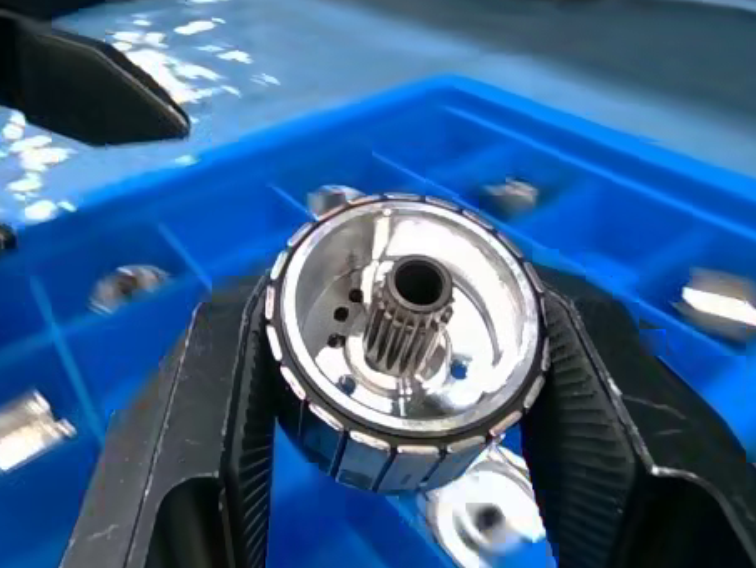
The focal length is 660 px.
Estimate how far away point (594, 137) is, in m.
0.277
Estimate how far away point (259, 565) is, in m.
0.069
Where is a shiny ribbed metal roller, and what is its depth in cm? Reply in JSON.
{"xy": [406, 338], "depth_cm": 7.6}
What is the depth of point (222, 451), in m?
0.062
